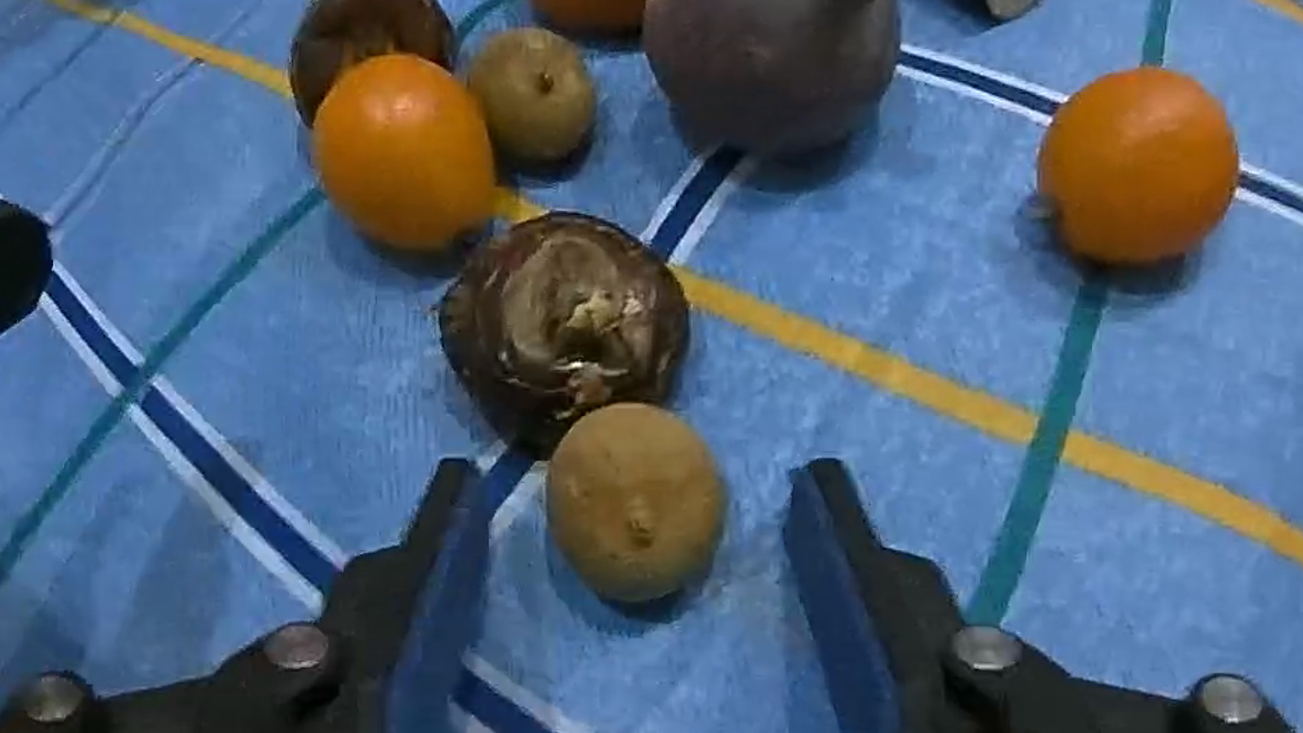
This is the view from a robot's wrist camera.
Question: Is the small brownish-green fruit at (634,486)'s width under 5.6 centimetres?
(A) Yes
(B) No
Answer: (A) Yes

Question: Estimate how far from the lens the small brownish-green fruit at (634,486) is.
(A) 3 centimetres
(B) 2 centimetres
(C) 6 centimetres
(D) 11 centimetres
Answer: (D) 11 centimetres

